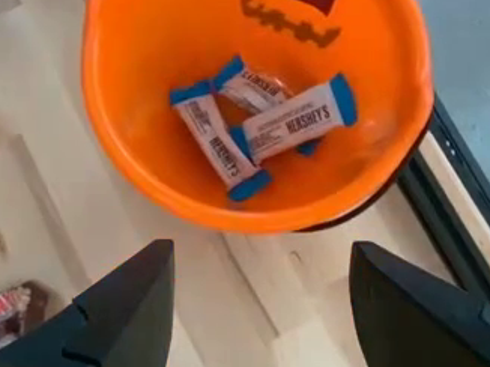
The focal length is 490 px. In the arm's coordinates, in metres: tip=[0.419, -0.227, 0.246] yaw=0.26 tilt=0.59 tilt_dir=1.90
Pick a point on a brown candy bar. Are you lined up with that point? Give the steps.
Brown candy bar: at (8, 316)
Spot straight below the gripper: (258, 290)
Gap right in the picture: about -0.169 m
Gap up in the picture: about -0.018 m
Picture right, in the arm's axes = (cos(yaw), sin(yaw)) = (cos(0.26), sin(0.26)) = (0.966, 0.257)
Picture up, in the arm's axes = (-sin(yaw), cos(yaw)) = (-0.257, 0.966)
Move = gap right * picture right + gap up * picture up = -0.169 * (0.966, 0.257) + (-0.018) * (-0.257, 0.966) = (-0.159, -0.061) m
New position = tip + move = (0.419, -0.227) + (-0.159, -0.061) = (0.260, -0.288) m
Distance to move = sqrt((-0.159)^2 + (-0.061)^2) = 0.170 m
Lined up (within 0.02 m)? 0.170 >= 0.02, so no
